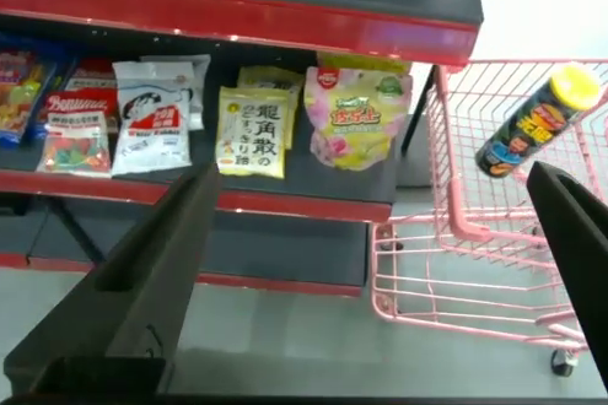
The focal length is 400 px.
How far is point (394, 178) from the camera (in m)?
0.76
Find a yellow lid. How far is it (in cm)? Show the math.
Location: (576, 87)
Edges: (558, 68), (594, 104)
Apparent span = sqrt((594 - 558)^2 + (104 - 68)^2) = 51 px
True span ≈ 6.5 cm
Distance = focal length * true span / apparent span = 400 * 6.5 / 51 = 51.0 cm
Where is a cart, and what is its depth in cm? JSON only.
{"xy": [463, 273], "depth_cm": 124.4}
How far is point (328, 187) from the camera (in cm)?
74.4
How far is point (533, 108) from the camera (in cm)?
56.0
